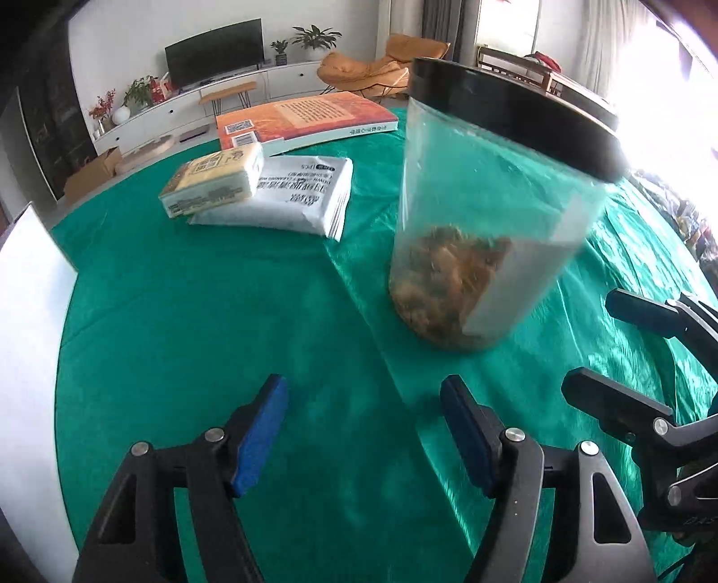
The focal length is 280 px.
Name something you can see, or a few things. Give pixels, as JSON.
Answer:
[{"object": "clear jar", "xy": [485, 224]}]

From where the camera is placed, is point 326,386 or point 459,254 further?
point 326,386

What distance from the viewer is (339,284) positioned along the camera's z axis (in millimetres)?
161

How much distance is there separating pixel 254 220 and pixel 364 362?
0.414 ft

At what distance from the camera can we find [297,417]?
0.383 ft

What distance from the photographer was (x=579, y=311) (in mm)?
152

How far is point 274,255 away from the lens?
0.570ft

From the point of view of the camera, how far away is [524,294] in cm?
9.1

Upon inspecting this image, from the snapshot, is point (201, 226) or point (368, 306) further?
point (201, 226)

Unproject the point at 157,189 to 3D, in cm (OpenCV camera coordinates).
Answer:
(-24.2, -14.3, 23.7)

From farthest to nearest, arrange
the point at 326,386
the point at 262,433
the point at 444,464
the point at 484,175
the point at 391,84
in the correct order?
the point at 391,84, the point at 326,386, the point at 444,464, the point at 262,433, the point at 484,175

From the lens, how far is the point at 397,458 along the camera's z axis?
10.5 cm

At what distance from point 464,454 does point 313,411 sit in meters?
0.07

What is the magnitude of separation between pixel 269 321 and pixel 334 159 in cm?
14.4

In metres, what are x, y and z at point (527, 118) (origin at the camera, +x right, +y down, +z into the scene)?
(0.037, -0.042, 0.042)

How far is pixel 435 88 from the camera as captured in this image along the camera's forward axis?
0.05 meters

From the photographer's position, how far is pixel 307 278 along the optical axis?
0.16 metres

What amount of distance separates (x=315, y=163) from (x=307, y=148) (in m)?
0.08
